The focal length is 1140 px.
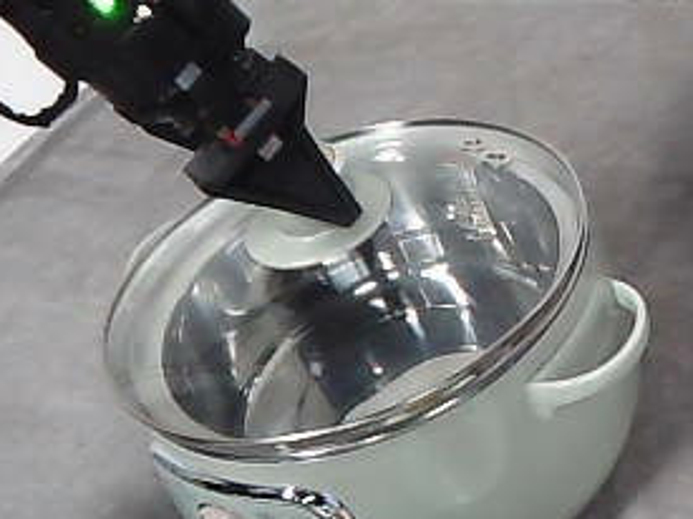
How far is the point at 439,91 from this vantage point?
930 millimetres

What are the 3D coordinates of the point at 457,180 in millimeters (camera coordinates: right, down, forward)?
(59, -43, 620)

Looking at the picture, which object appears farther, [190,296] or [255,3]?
[255,3]

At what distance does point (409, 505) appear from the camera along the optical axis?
0.491 m

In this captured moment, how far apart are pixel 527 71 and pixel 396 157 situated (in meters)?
0.310

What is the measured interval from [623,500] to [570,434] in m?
0.086

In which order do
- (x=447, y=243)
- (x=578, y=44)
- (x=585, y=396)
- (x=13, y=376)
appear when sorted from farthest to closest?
(x=578, y=44)
(x=13, y=376)
(x=447, y=243)
(x=585, y=396)

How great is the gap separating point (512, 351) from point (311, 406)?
0.196 metres

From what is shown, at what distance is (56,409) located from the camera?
2.608 feet

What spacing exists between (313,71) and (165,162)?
0.491ft

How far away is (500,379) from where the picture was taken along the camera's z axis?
1.560 feet

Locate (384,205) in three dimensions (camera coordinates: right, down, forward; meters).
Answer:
(0.018, -0.025, 0.546)

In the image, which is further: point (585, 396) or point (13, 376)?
point (13, 376)

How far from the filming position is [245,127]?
1.628 feet

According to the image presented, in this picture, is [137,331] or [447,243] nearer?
[137,331]

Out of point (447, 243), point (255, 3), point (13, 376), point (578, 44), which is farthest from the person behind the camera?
point (255, 3)

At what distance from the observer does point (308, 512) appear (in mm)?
494

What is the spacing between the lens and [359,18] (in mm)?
1075

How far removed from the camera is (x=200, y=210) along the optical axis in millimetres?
638

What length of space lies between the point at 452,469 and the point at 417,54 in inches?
22.44

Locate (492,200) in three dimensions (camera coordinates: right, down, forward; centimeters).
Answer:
(7.7, -3.2, 60.9)

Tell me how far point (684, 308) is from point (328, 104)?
417mm

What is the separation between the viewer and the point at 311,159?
525mm
